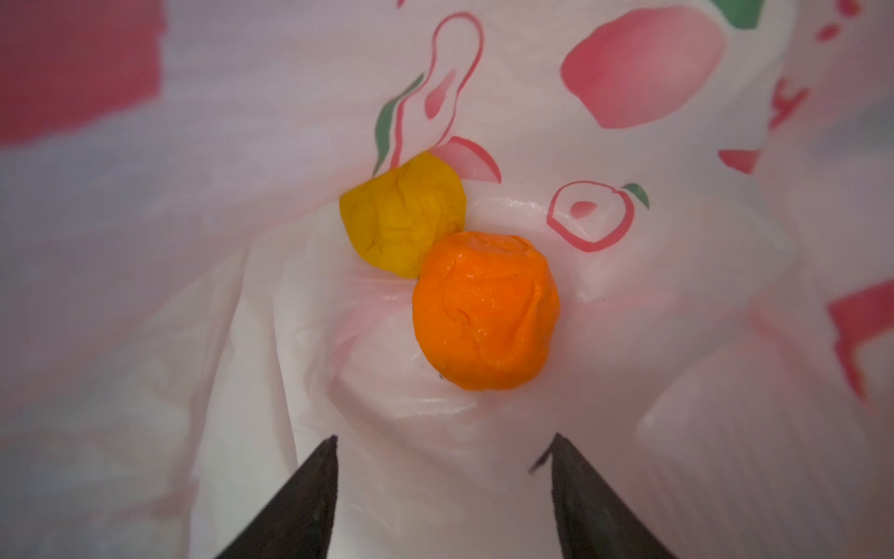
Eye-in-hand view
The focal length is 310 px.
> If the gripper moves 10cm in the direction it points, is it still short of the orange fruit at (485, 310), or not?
No
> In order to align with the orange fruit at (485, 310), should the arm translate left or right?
Right
